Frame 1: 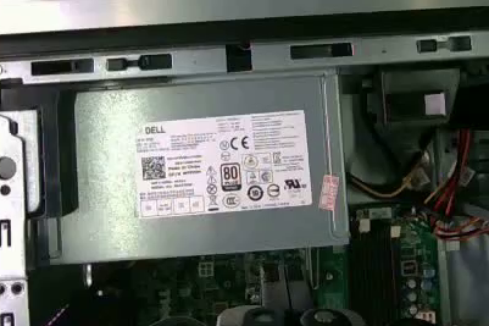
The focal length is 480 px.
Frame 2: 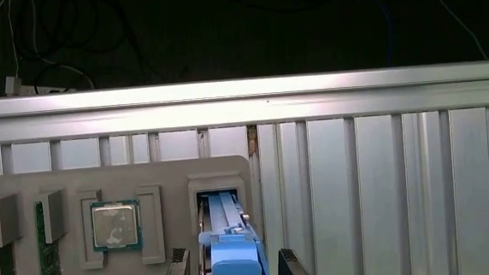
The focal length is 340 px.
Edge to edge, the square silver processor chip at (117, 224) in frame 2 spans 0.037 m.
